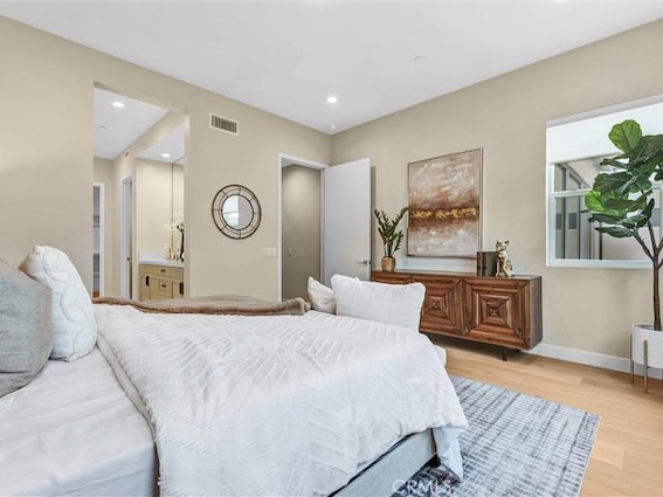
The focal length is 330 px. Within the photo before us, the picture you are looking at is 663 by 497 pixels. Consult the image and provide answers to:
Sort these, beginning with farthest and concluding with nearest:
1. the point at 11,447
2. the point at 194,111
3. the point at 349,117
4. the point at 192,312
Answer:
the point at 349,117, the point at 194,111, the point at 192,312, the point at 11,447

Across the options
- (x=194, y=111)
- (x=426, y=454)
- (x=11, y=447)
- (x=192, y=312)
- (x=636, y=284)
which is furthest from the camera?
(x=194, y=111)

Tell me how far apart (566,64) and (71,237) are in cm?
476

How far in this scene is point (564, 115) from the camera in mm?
3131

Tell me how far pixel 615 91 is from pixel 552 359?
96.8 inches

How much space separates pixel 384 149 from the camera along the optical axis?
4.53 meters

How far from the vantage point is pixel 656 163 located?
7.78 ft

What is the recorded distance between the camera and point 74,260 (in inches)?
113

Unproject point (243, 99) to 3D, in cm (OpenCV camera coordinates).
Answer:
(-106, -180, 400)

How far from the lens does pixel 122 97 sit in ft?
12.7

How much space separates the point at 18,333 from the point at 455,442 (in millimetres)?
1713

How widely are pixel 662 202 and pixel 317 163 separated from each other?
3.84 meters

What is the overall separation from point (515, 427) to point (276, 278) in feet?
10.3

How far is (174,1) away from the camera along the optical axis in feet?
7.98

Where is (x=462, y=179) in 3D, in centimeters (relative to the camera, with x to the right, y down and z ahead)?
(148, -78, 376)

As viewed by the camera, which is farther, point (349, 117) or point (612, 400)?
point (349, 117)

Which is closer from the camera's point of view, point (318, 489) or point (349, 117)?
point (318, 489)

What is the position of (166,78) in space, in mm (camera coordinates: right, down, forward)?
(-1721, -1771, 3435)

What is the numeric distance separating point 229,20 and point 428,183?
265cm

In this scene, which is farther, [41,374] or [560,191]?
[560,191]

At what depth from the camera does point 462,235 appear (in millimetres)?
3746

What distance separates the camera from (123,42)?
289 centimetres

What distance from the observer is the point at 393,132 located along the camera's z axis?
442 centimetres
